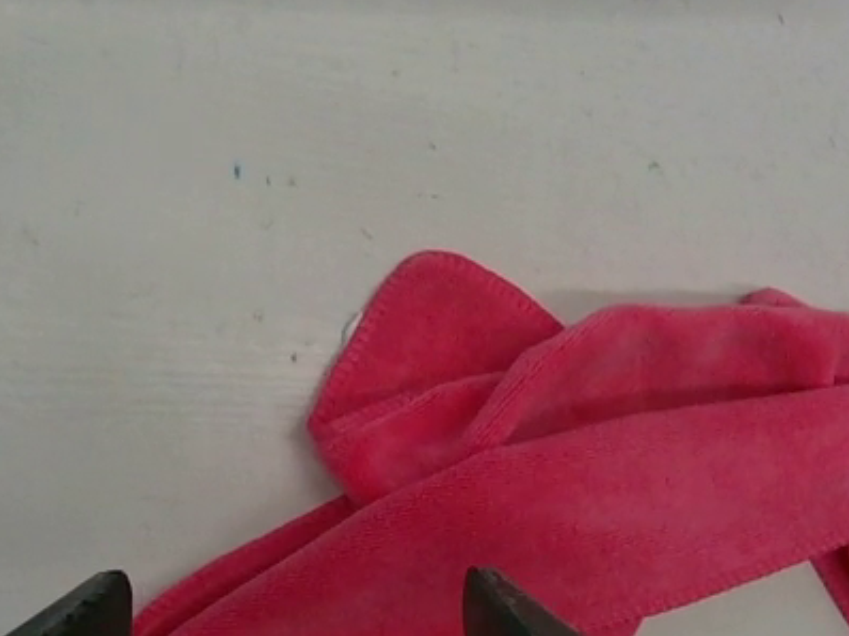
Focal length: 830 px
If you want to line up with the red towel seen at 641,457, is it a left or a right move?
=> Right.
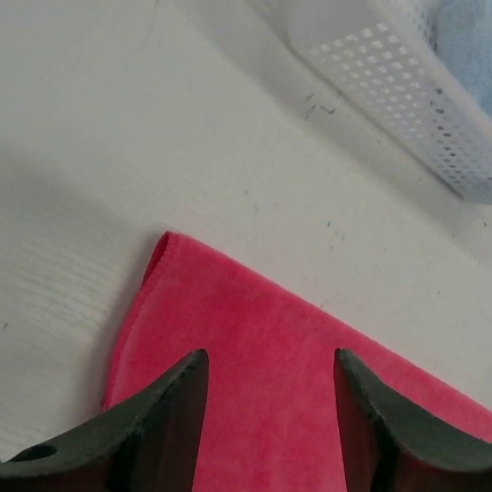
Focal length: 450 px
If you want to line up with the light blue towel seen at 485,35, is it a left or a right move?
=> Right.
